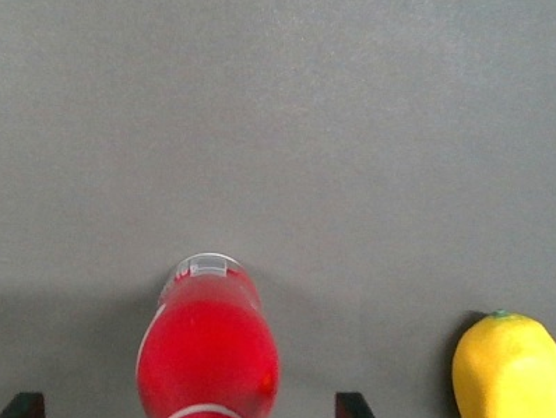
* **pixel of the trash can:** Can't see any trash can.
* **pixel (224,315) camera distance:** 18.5 centimetres.
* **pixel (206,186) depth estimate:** 28.9 centimetres.
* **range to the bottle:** 16.4 centimetres.
